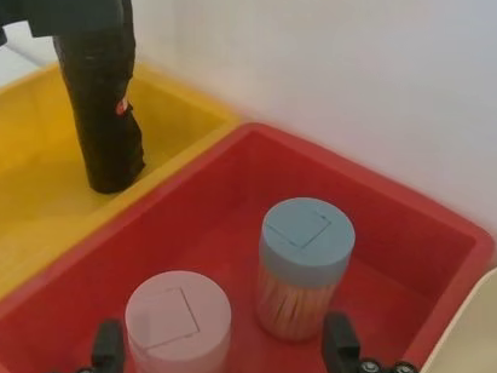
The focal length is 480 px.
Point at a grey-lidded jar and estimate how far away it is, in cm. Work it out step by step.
Position in the image: (306, 237)
Edges: (261, 256), (337, 281)
Size in the image = sqrt((337 - 261)^2 + (281 - 256)^2) = 80 px
Actual size ≈ 4.3 cm
Depth = focal length * actual size / size in the image = 480 * 4.3 / 80 = 25.8 cm
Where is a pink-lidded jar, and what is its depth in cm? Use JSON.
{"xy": [178, 311], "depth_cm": 22.4}
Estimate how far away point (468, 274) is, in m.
0.25
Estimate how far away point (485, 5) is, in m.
0.23
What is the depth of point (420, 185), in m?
0.31
